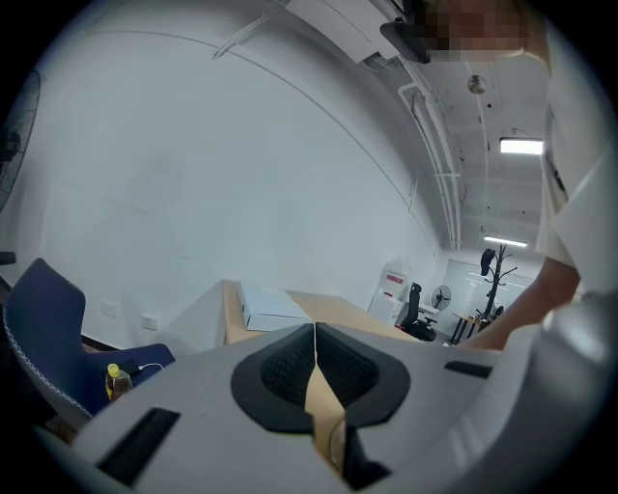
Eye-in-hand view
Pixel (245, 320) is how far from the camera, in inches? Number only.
16.8
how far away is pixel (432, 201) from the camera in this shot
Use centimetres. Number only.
244.1
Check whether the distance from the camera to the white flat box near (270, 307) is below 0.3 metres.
no
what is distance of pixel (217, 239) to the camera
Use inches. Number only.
27.6
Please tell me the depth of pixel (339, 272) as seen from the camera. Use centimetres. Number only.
123.7
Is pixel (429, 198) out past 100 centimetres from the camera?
yes
